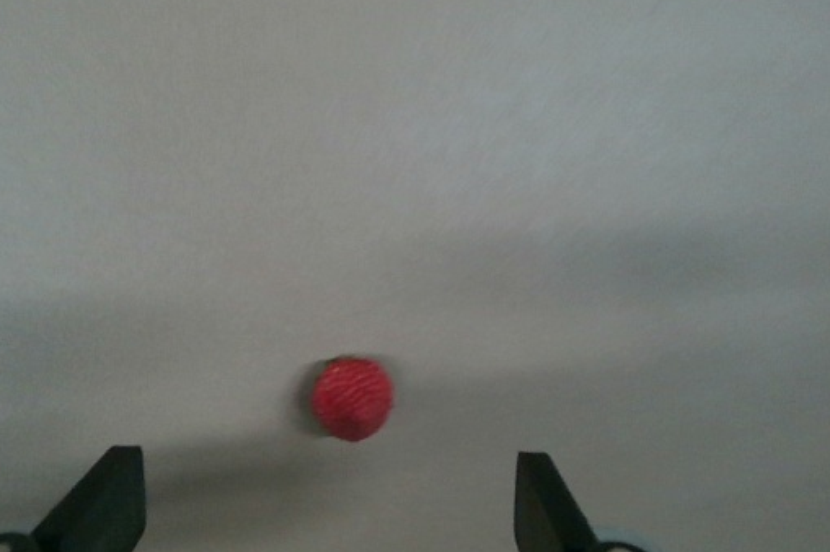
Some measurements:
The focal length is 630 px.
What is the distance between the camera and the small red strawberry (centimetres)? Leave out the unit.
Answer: 24
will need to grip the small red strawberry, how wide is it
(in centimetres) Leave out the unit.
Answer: 3
